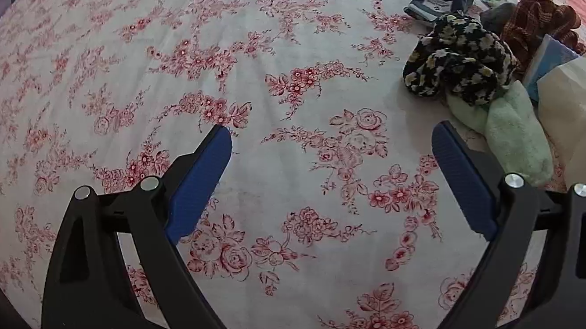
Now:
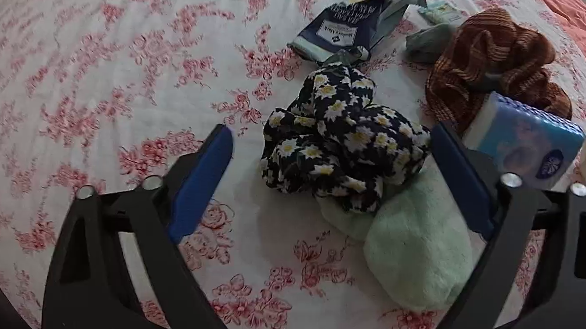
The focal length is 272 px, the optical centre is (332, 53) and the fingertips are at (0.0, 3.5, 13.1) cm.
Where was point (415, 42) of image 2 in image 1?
[487, 15]
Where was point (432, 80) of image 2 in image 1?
[504, 35]
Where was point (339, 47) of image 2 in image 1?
[441, 13]
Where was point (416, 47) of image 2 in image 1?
[488, 19]
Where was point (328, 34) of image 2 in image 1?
[430, 5]
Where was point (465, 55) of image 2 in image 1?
[524, 19]
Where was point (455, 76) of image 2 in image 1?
[519, 33]
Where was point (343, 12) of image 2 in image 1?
out of view
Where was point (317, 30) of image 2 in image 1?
[422, 2]
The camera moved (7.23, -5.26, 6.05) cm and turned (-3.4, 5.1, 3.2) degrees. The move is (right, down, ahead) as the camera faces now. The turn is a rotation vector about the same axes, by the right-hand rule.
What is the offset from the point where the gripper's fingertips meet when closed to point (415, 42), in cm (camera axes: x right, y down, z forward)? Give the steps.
In image 1: (487, 15)
Lens distortion: too large to triangulate
Depth ≈ 19.1 cm
Right of the camera ≈ 6.0 cm
Down from the camera ≈ -0.8 cm
Offset = (right, down, depth) - fingertips = (6.0, -0.8, 19.1) - (0.0, 3.5, 13.1) = (6.0, -4.3, 6.0) cm
Is that point where the fingertips would close? no
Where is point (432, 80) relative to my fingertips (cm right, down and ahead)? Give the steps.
In image 1: (504, 35)
Lens distortion: too large to triangulate
Depth ≈ 16.1 cm
Right of the camera ≈ 6.3 cm
Down from the camera ≈ 1.7 cm
Offset = (right, down, depth) - fingertips = (6.3, 1.7, 16.1) - (0.0, 3.5, 13.1) = (6.3, -1.8, 3.0) cm
Is that point where the fingertips would close? no
